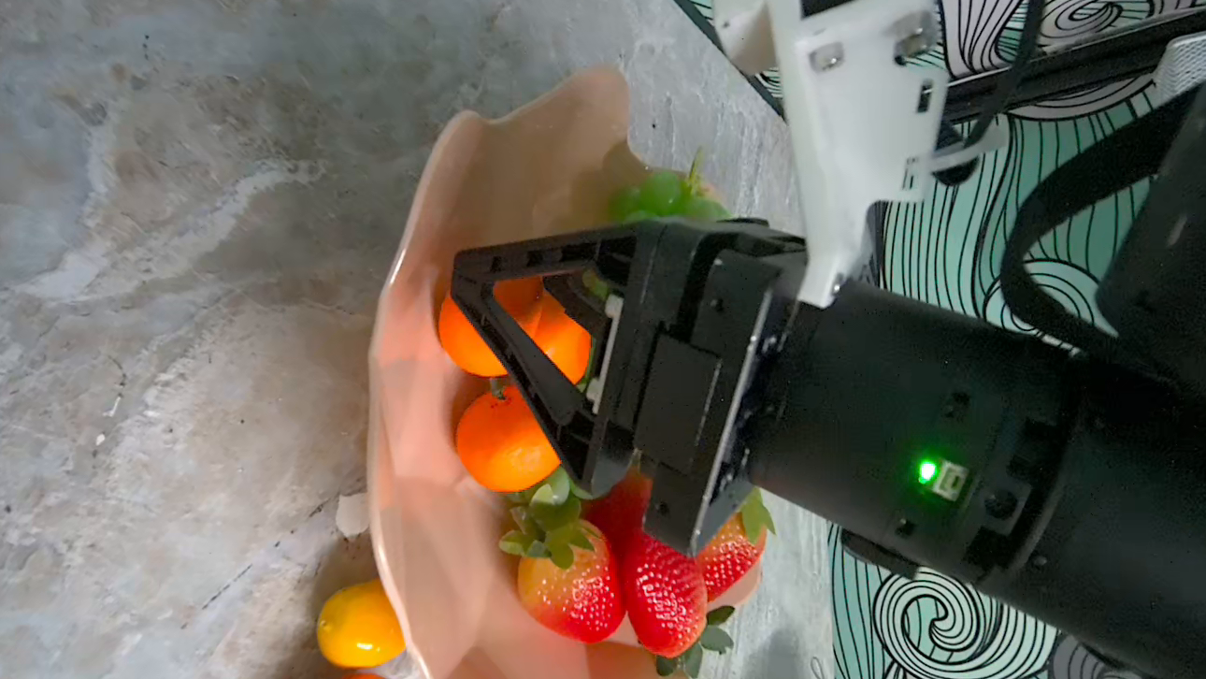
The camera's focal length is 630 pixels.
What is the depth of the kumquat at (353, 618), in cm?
19.0
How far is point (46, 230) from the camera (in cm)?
15.6
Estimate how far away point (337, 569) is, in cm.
21.4
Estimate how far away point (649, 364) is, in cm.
14.3
